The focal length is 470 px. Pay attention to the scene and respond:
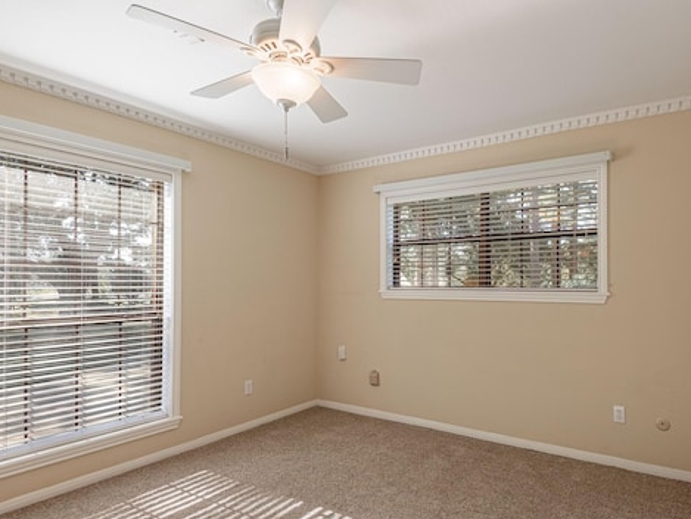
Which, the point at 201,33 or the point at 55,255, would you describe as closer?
the point at 201,33

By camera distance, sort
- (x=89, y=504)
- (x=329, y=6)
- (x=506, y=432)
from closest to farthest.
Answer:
1. (x=329, y=6)
2. (x=89, y=504)
3. (x=506, y=432)

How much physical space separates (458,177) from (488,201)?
0.32m

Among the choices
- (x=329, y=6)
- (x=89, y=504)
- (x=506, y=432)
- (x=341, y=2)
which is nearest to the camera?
(x=329, y=6)

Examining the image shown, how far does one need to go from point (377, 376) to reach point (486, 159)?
7.12ft

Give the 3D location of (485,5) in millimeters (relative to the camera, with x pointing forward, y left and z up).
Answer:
(1928, -596, 1076)

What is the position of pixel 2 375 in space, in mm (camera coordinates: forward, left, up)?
(2786, 1877, -640)

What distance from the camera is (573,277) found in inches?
129

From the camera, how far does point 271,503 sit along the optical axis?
2.75 m

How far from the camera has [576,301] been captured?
3.20 meters

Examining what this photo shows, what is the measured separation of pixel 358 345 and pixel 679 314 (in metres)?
2.68

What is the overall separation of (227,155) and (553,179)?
8.54 feet

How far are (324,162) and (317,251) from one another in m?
0.89

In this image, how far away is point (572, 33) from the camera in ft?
6.91

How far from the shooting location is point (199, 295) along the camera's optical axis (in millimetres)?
3744

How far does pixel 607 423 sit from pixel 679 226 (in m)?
1.42

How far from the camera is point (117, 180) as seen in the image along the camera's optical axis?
3337 mm

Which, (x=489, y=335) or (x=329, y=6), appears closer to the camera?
(x=329, y=6)

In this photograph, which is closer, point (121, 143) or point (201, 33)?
point (201, 33)

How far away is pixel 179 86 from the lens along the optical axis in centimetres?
296

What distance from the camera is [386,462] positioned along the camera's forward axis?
325cm

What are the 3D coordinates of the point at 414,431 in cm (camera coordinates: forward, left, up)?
(388, -59, -145)

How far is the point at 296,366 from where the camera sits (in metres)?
4.57
